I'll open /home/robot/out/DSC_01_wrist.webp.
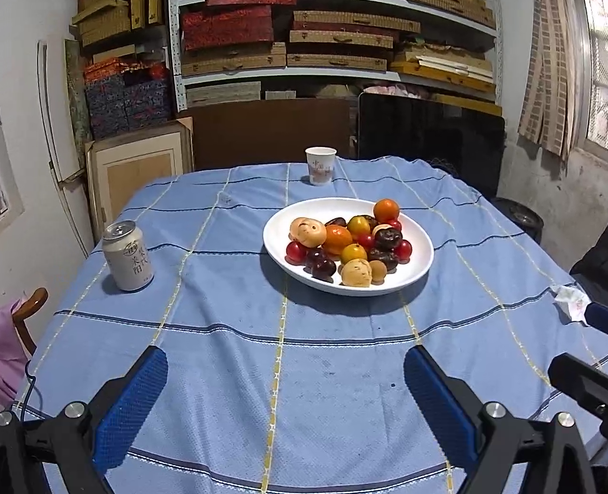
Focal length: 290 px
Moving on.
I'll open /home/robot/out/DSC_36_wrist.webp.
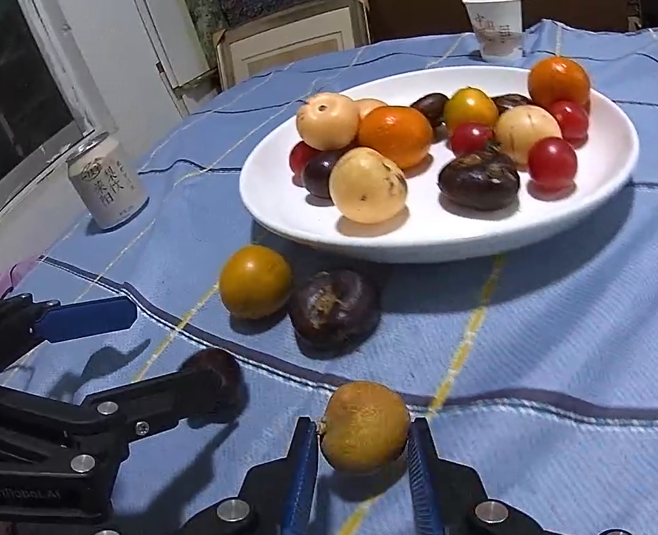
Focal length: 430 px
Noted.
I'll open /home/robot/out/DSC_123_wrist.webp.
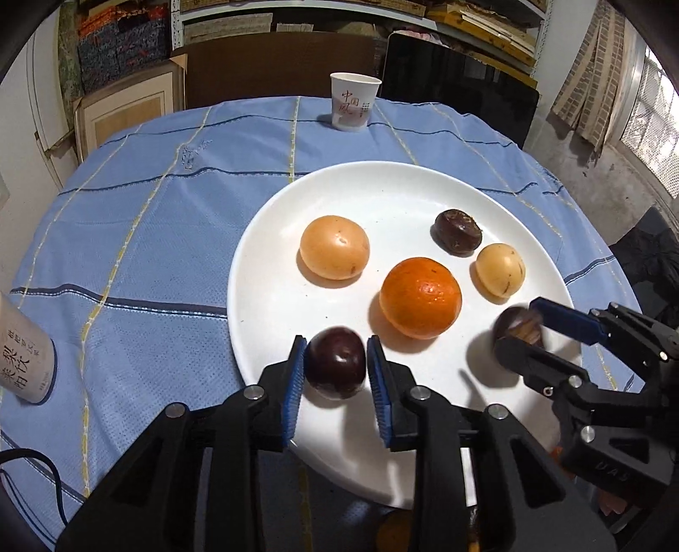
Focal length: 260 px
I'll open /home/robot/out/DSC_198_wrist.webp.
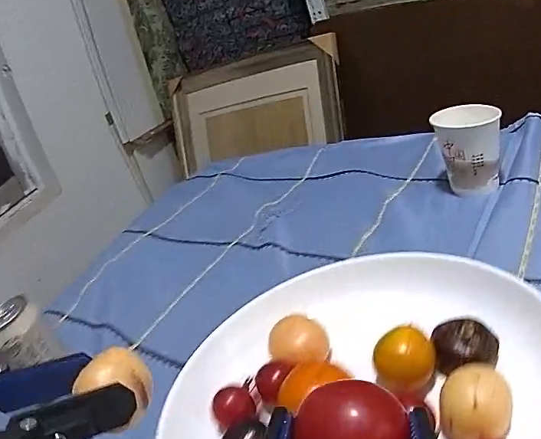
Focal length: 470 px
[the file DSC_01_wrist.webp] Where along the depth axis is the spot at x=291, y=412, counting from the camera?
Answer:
0.23 metres
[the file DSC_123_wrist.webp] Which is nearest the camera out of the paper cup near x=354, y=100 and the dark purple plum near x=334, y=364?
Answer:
The dark purple plum
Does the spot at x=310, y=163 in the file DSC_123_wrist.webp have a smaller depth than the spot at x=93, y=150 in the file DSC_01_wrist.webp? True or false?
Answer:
True
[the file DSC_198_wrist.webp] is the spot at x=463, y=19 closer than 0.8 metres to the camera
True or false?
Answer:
False
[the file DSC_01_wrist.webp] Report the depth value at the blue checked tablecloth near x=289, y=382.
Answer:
0.27 metres
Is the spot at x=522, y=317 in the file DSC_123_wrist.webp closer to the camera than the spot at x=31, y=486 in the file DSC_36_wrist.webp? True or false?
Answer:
False
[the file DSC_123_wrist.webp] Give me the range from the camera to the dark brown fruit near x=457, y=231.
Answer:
0.19 metres
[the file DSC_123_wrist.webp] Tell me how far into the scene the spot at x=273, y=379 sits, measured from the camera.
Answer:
0.09 metres
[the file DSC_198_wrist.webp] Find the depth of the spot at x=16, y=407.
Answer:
0.19 metres
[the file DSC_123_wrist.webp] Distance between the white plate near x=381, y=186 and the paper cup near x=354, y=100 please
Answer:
0.18 metres
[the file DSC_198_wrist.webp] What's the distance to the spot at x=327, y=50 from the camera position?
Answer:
1.33 metres
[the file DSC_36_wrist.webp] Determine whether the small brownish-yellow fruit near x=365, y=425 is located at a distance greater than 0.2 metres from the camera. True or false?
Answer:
False
